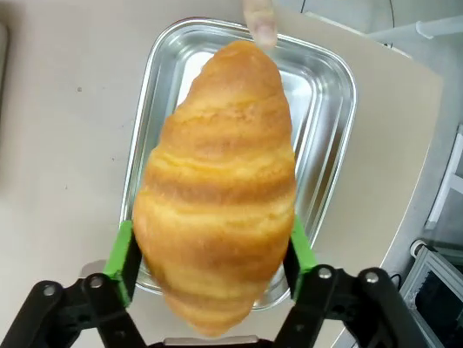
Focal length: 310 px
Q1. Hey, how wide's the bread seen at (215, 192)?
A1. Looks like 53 millimetres.

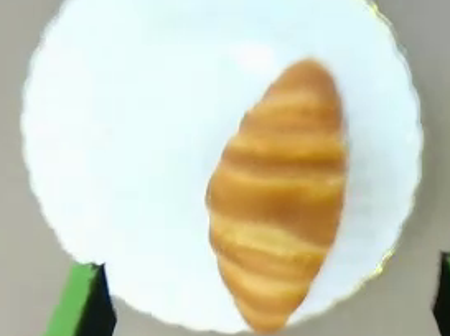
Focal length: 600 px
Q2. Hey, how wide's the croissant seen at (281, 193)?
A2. Looks like 65 millimetres.

